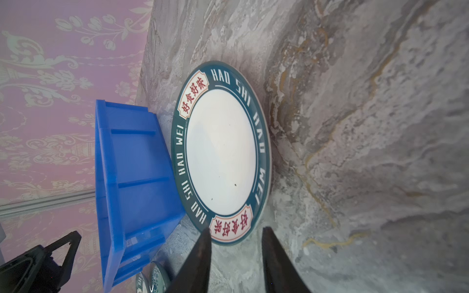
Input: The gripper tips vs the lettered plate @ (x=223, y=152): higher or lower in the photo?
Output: Lower.
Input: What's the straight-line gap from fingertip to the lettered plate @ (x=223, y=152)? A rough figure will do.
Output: About 10 centimetres.
